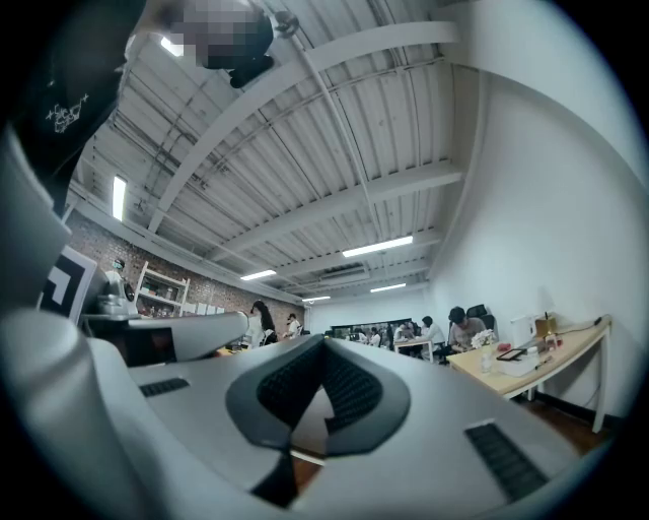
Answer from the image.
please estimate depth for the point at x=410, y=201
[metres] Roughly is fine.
It's roughly 2.44 metres from the lens.
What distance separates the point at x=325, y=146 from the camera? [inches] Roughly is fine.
The depth is 64 inches.
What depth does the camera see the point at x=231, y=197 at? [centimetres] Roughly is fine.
Somewhere near 222 centimetres.
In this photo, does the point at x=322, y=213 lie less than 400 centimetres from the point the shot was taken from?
yes
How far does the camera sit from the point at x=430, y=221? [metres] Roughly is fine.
About 2.90 metres.
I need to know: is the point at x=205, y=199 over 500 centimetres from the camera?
no
